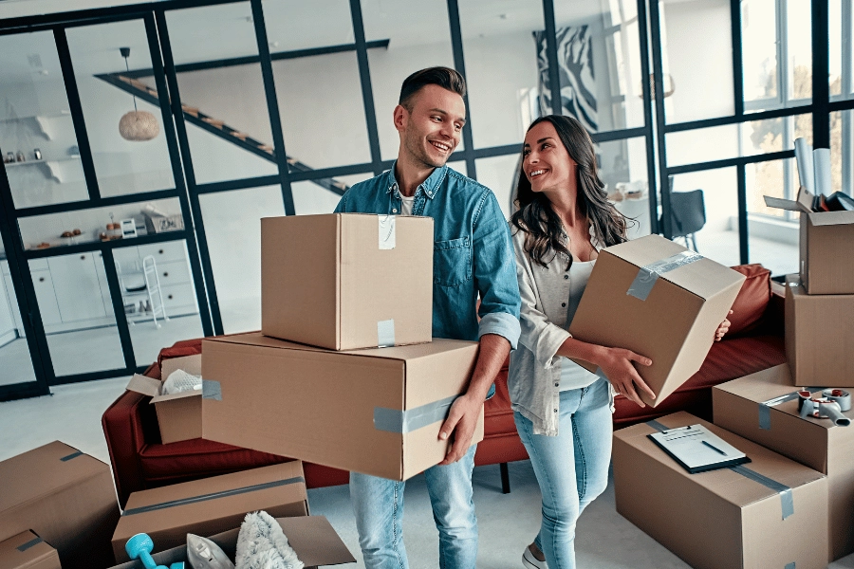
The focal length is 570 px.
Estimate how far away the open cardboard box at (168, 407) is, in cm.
199.2
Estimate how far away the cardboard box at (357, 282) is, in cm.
96.2
